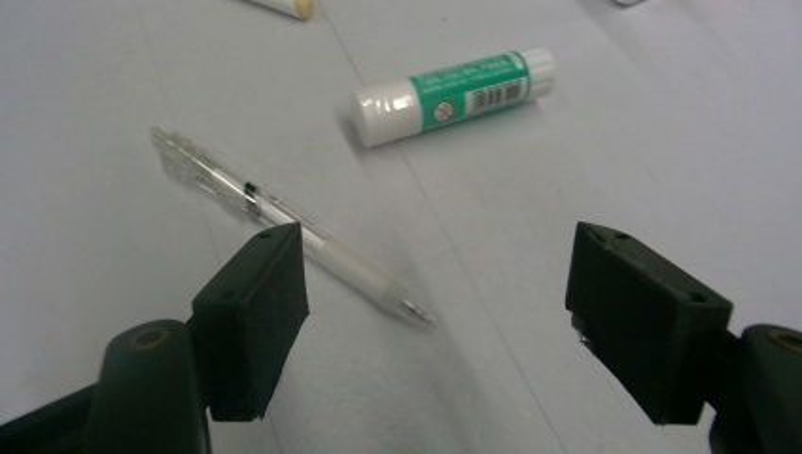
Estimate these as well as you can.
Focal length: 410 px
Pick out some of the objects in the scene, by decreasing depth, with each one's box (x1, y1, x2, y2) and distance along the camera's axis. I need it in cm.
- white mechanical pencil: [151, 127, 435, 325], 18.5 cm
- white cylindrical object: [352, 49, 554, 148], 17.7 cm

